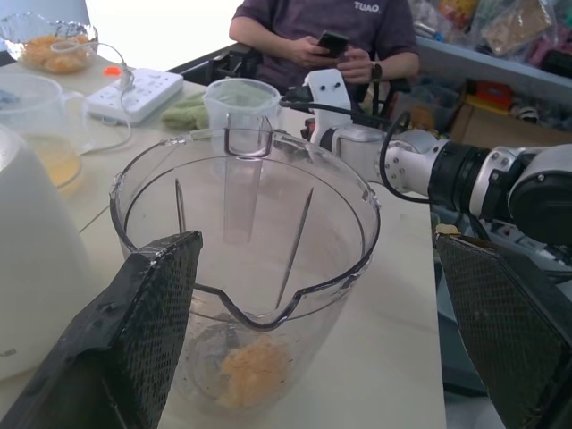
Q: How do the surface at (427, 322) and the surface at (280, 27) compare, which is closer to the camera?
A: surface at (427, 322)
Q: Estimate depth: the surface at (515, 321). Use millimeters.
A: 66
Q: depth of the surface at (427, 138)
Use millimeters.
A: 341
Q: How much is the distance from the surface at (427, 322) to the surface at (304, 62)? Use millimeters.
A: 851
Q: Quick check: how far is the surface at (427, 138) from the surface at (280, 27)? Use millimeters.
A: 927
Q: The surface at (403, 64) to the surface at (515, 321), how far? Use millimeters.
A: 1165
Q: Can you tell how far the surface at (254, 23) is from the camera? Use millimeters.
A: 1063
